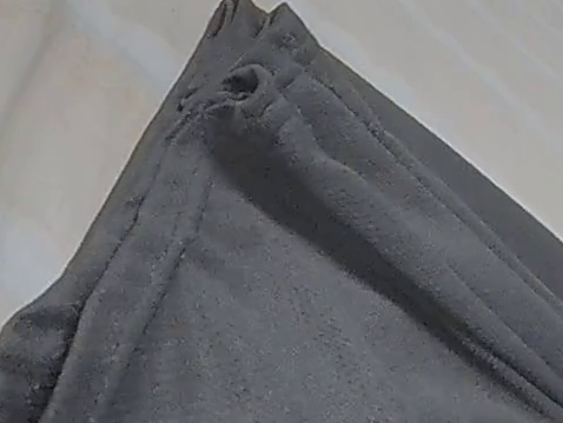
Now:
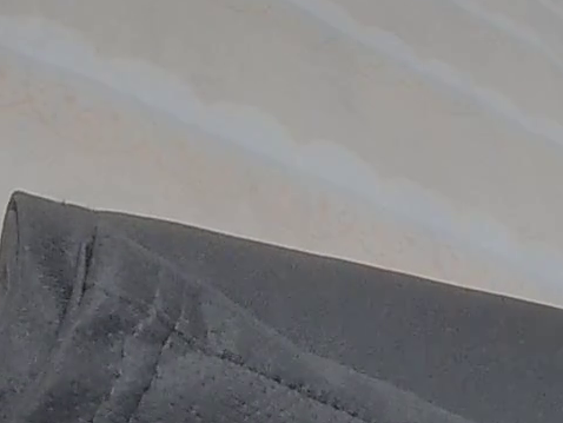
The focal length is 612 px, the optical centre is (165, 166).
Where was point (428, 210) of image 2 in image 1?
[452, 139]
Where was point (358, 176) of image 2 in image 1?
[409, 99]
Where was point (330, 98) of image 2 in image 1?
[400, 52]
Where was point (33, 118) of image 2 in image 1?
out of view
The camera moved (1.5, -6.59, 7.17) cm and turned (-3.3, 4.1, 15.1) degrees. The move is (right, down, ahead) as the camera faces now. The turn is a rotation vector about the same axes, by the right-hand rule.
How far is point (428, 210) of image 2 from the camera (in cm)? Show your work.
In image 1: (452, 139)
Lens distortion: too large to triangulate
Estimated depth ≈ 17.2 cm
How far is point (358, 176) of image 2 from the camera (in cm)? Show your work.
In image 1: (409, 99)
Lens distortion: too large to triangulate
Estimated depth ≈ 16.8 cm
